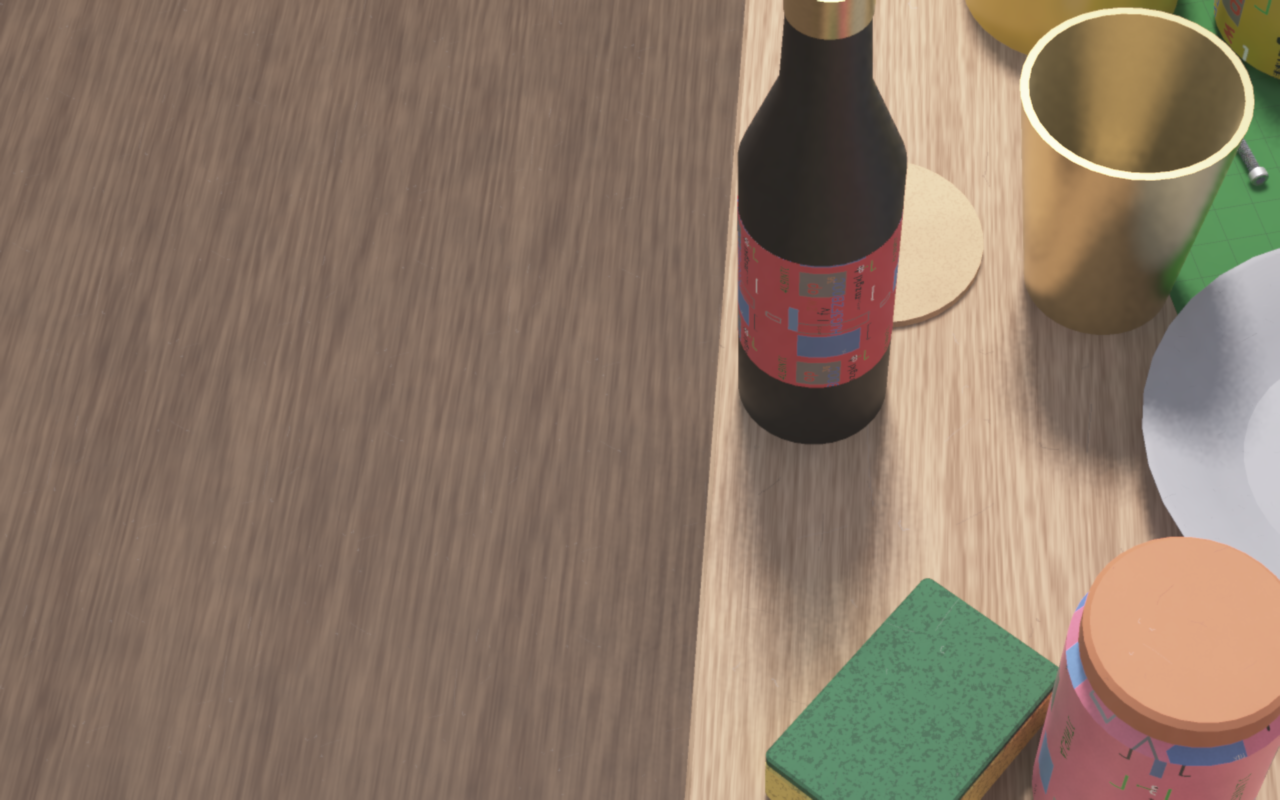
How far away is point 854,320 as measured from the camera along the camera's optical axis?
0.81 meters

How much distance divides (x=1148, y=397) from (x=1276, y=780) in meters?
0.15

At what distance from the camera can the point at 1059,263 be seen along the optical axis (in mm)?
868

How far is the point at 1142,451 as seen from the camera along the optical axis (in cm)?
86.9

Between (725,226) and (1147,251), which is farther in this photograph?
(725,226)

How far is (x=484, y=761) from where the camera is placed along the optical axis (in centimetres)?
180.4

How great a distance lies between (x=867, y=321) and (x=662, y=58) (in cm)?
145.2

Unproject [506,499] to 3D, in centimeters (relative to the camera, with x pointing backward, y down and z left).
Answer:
(-194.5, 8.7, 11.7)

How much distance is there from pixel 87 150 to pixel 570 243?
1.640 feet

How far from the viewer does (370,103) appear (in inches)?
87.22

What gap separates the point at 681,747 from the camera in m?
1.80

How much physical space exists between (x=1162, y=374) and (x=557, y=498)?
112.2cm

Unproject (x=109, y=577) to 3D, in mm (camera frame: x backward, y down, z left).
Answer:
(-1916, 154, 459)

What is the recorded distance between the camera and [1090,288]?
872 millimetres

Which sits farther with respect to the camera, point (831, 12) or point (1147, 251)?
point (1147, 251)

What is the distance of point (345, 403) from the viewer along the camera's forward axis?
2.01 m

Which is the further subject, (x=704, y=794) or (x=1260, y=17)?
(x=1260, y=17)
